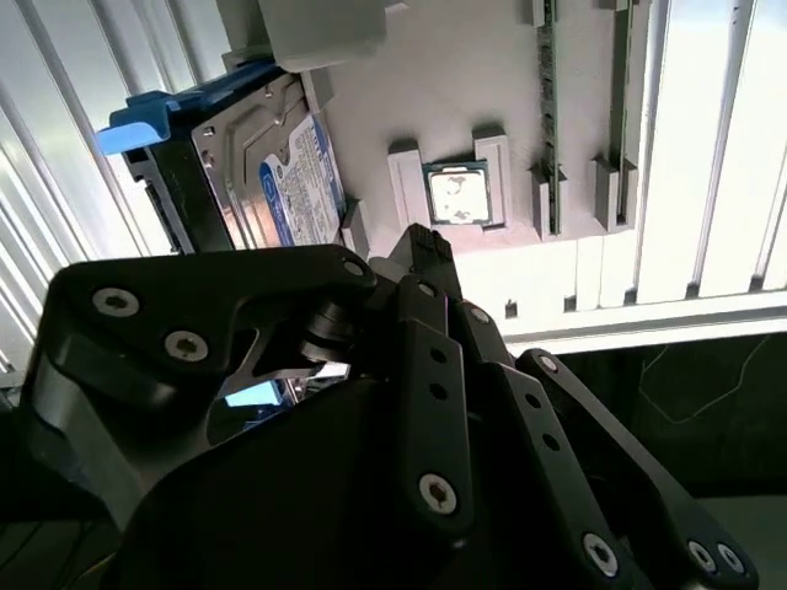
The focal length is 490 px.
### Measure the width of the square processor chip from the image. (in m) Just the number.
0.035

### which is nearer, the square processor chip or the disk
disk

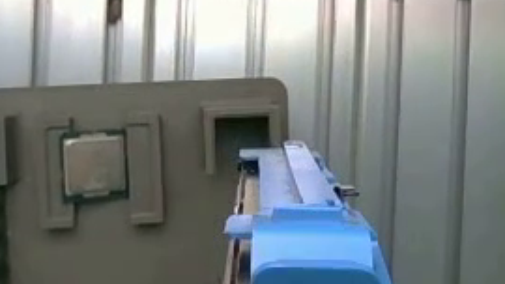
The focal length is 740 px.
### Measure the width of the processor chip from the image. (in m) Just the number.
0.033

